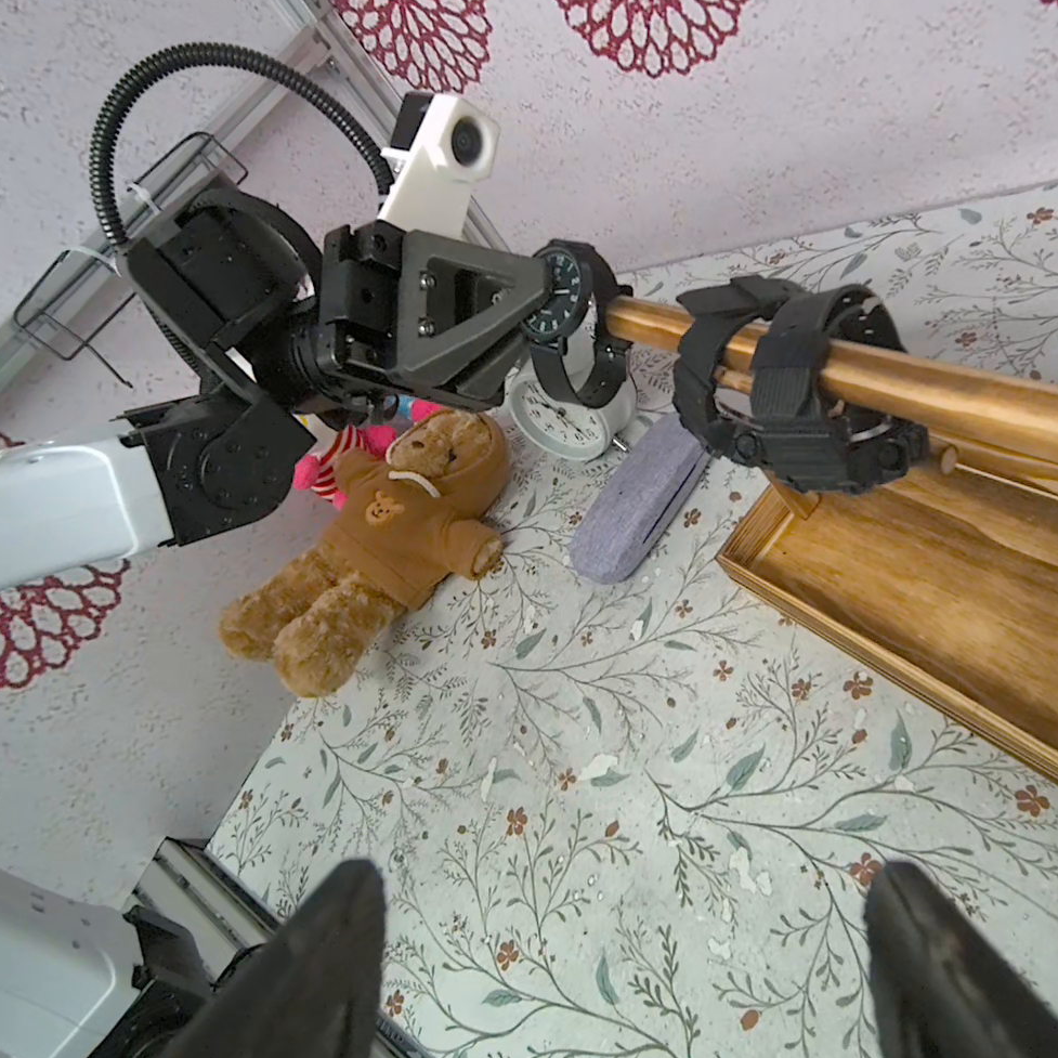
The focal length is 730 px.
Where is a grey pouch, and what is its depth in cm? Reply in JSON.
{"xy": [638, 503], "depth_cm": 58.1}
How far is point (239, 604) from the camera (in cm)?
64.4
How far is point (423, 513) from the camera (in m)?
0.685
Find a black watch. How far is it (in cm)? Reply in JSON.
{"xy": [580, 277], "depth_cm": 31.8}
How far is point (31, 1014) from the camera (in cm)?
35.9
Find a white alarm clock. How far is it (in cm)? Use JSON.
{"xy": [573, 431], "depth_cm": 67.7}
